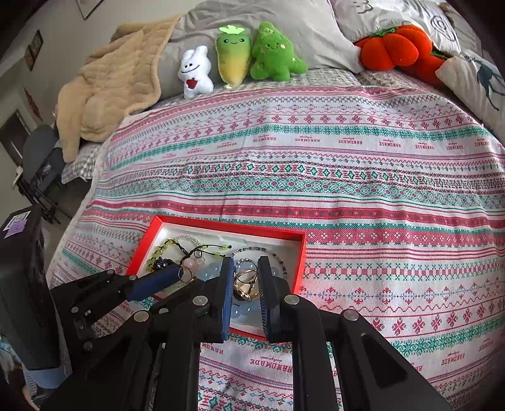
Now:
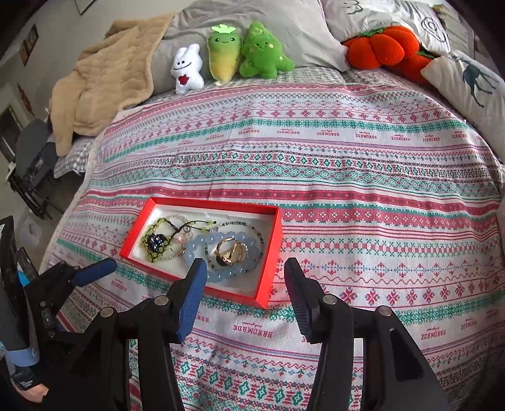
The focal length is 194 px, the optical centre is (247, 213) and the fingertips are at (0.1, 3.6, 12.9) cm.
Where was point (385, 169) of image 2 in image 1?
[412, 182]
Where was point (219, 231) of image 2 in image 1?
[235, 258]
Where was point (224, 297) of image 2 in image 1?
[240, 334]
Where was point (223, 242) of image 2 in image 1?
[242, 273]
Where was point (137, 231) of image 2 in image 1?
[144, 250]
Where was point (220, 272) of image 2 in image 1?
[237, 308]
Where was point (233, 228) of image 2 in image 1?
[251, 255]
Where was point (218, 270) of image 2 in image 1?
[235, 304]
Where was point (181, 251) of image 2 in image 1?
[190, 280]
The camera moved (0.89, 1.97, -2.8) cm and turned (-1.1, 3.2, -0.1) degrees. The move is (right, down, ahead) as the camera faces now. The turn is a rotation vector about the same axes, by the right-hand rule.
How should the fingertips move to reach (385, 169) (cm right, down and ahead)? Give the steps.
Same point in image 1: (412, 182)
Lens distortion: too large to triangulate
Depth: about 23.9 cm
Right of the camera: about 21.5 cm
Down from the camera: about -6.8 cm
Offset = (right, down, depth) - fingertips = (21.5, -6.8, 23.9) - (0.1, 3.6, 12.9) = (21.4, -10.4, 11.0) cm
Between the fingers? no
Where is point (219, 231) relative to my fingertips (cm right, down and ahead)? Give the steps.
Same point in image 1: (235, 258)
Lens distortion: small
With the camera's turn undone = (235, 258) rotated by (1.1, -3.2, 0.1) degrees = (224, 254)
Parallax in y = 254 - 231 = 23 px
Pixels from centre = 254 - 213 = 41 px
Depth = (focal length * move down - pixels from centre * move ahead) / parallax = (194 * 1.97 - 41 * (-2.8)) / 23 = (382.18 - (-114.8)) / 23 = 496.98 / 23 = 21.6 cm
Right of the camera = (x - centre x) * depth / focal length = (219 - 247) * 21.6 / 194 = -3.1 cm
Down from the camera = (y - centre y) * depth / focal length = (231 - 213) * 21.6 / 194 = 2.0 cm
Offset = (right, down, depth) - fingertips = (-3.1, 2.0, 21.6) - (0.1, 3.6, 12.9) = (-3.2, -1.6, 8.7) cm
Between the fingers? no
